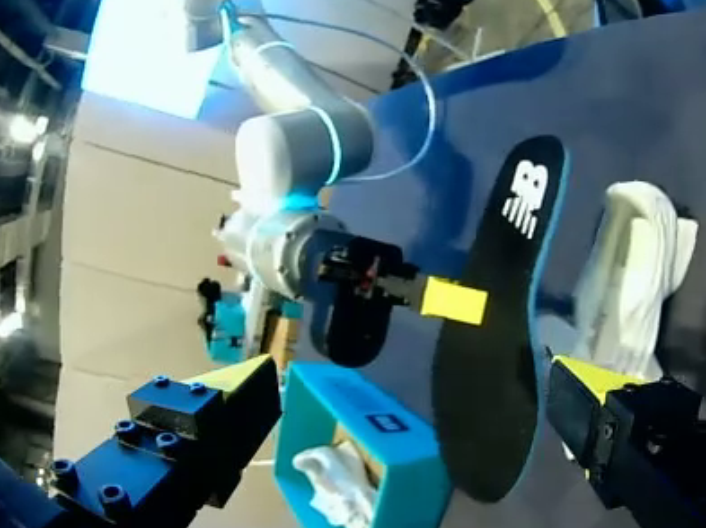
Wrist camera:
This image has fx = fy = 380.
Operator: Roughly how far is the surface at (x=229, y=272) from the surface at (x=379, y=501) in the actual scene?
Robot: 207.9 cm
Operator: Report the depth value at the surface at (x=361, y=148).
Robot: 45.3 cm
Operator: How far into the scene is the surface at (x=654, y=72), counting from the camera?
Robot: 30.8 cm
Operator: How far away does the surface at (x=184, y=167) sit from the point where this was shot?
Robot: 198.4 cm
